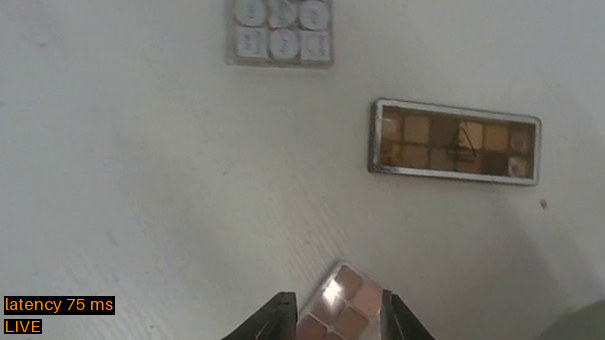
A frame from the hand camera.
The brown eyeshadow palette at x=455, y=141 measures 5.2 centimeters across.
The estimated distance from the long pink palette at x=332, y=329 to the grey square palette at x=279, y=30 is 20.3 centimeters.
